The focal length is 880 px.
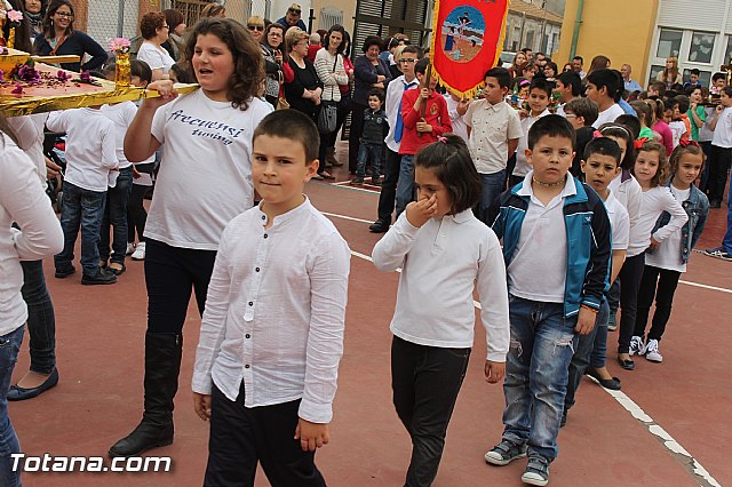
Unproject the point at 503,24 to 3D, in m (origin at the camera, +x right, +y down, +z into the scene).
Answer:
(1.40, -2.22, 8.88)

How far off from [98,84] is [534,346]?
2.60 metres

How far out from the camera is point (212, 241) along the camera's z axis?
13.5ft

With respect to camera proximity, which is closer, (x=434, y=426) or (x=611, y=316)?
(x=434, y=426)

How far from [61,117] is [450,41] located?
12.7ft

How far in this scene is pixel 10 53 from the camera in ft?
13.4

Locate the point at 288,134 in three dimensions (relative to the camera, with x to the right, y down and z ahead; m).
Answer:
(-0.28, -0.39, 3.13)

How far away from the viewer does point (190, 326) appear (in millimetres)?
6258

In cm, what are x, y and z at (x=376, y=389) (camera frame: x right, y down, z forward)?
(7, 91, 546)

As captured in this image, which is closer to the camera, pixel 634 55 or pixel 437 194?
pixel 437 194

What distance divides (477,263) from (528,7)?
1315 inches

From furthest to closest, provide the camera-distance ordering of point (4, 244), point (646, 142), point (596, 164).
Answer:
1. point (646, 142)
2. point (596, 164)
3. point (4, 244)

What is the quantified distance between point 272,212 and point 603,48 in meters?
25.3

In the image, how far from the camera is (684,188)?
717 centimetres

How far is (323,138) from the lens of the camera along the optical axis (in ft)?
43.9

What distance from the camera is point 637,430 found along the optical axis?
17.8 feet

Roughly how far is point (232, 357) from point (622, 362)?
425cm

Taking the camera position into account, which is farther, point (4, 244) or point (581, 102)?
point (581, 102)

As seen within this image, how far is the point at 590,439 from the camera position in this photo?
5.22 meters

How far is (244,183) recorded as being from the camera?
4.16 metres

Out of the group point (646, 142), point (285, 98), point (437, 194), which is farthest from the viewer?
point (285, 98)

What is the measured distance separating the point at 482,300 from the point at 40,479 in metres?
2.19

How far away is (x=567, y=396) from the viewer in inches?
208
